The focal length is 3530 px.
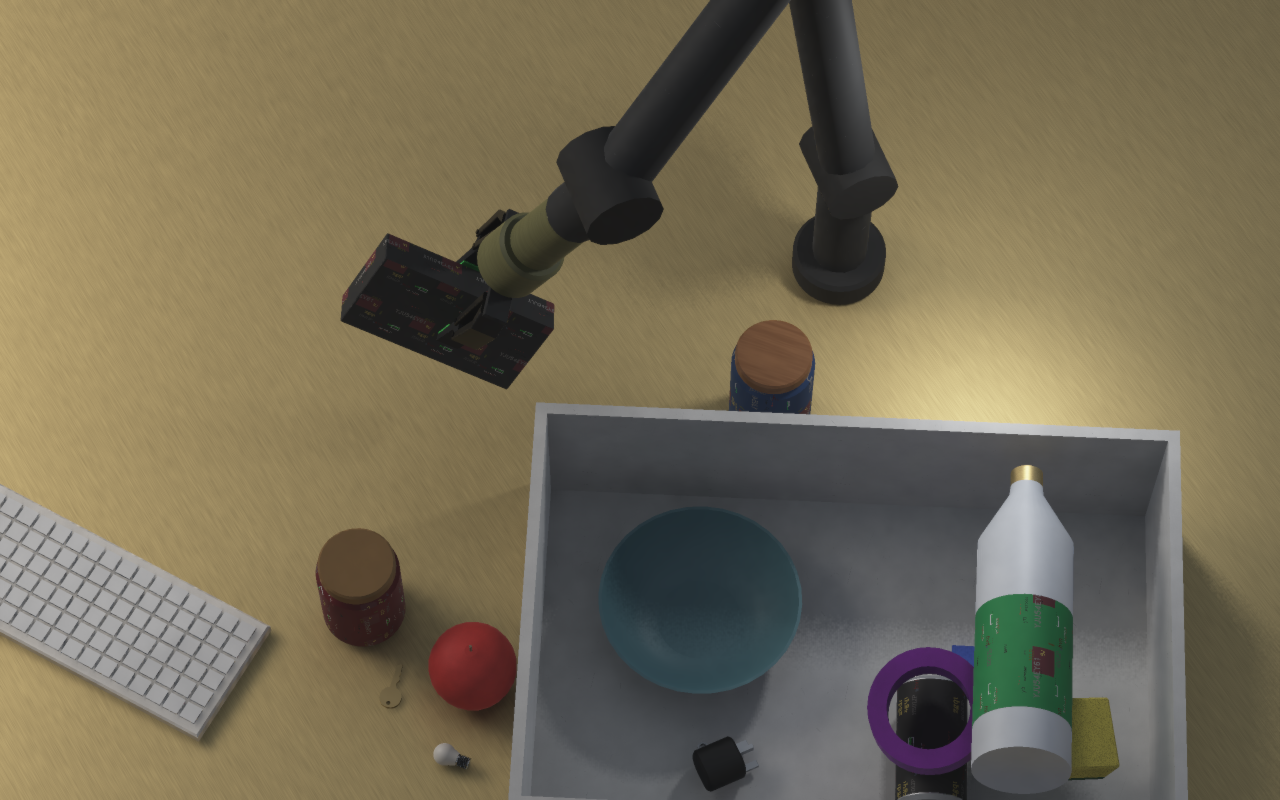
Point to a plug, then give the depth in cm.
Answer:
[722,762], 327.3 cm

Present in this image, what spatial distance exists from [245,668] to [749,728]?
0.482 m

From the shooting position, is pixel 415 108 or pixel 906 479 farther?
pixel 415 108

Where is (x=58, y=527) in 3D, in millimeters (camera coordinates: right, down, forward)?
(-561, 123, 3406)

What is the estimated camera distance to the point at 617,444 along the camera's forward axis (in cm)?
334.2

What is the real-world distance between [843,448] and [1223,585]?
40.0 cm

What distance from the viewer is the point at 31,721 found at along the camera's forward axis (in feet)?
10.939

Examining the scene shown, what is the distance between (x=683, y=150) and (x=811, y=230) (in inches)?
6.85

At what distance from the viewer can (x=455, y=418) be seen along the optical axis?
11.409 ft

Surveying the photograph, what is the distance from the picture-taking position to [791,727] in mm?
3329

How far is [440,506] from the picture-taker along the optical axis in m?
3.435

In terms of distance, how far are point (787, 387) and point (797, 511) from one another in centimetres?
15.7

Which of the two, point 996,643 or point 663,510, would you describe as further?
point 663,510

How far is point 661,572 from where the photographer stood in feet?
11.119

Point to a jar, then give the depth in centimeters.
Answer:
(772,370), 333.4 centimeters

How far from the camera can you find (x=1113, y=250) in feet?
11.688

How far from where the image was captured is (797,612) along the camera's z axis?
3325 mm

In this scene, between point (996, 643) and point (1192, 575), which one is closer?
point (996, 643)

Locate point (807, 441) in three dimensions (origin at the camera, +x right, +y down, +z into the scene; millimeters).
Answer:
(157, 39, 3316)
